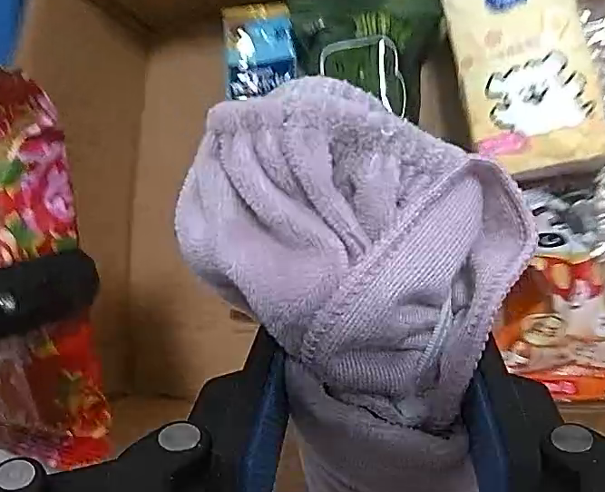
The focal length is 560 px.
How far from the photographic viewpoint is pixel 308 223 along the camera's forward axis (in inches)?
3.76

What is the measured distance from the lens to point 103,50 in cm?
29.9

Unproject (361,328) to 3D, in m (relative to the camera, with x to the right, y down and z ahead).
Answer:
(0.009, 0.013, 0.088)

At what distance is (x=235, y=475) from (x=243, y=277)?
35 mm

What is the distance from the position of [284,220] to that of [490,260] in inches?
1.44

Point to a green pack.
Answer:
(369, 44)

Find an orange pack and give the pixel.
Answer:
(569,325)

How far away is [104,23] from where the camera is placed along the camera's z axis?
298 mm

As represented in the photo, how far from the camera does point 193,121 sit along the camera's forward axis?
32.0 centimetres

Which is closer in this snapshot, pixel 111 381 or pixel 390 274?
pixel 390 274

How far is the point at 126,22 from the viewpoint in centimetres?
31.6

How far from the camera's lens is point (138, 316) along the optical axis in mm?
320

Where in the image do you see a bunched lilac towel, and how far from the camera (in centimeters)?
(351, 234), 9.2 centimeters

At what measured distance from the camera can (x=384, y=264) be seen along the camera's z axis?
8.9 cm

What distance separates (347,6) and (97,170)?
0.165m

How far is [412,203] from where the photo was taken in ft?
0.297

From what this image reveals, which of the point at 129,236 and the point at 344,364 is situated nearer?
the point at 344,364

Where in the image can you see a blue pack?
(258, 57)

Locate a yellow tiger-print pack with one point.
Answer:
(528, 66)

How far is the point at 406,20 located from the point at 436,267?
204 millimetres

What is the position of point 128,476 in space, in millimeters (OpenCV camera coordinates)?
(-25, 32, 70)
